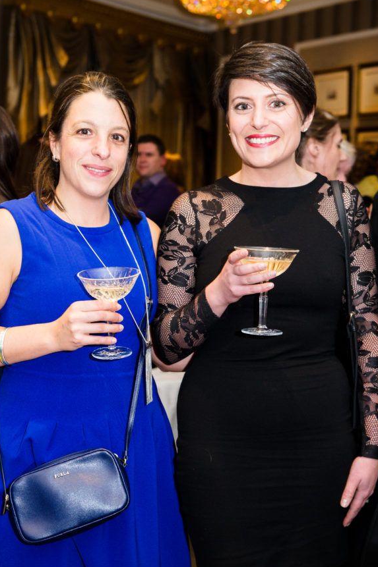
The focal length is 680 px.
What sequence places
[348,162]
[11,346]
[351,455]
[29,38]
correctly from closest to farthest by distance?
[11,346] → [351,455] → [348,162] → [29,38]

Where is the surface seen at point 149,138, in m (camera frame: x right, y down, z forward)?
(-0.38, -1.39, 6.53)

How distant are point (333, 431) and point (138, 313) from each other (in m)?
0.60

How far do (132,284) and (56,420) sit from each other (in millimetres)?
380

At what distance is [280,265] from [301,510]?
0.67m

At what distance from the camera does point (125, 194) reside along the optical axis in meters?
1.94

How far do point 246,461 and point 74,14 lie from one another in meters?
7.21

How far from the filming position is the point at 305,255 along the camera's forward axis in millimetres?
1798

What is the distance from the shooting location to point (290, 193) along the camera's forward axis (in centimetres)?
187

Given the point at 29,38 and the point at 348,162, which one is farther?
the point at 29,38

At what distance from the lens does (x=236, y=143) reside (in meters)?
1.84

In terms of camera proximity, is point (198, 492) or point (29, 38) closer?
point (198, 492)

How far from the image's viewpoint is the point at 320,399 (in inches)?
70.0

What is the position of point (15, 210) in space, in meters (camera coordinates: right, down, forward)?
(-0.43, -0.18, 1.67)

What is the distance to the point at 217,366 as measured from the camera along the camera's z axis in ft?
5.81

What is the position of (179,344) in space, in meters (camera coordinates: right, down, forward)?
(-0.03, 0.16, 1.76)

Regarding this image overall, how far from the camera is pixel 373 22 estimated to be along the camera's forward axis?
7.75 meters

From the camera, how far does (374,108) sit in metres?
7.79

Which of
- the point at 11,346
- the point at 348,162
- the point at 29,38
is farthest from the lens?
the point at 29,38

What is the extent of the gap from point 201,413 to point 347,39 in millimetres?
7231

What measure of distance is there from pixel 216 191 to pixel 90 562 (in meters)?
1.01

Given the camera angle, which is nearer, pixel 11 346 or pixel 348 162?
pixel 11 346

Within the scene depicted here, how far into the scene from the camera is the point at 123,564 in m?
1.66
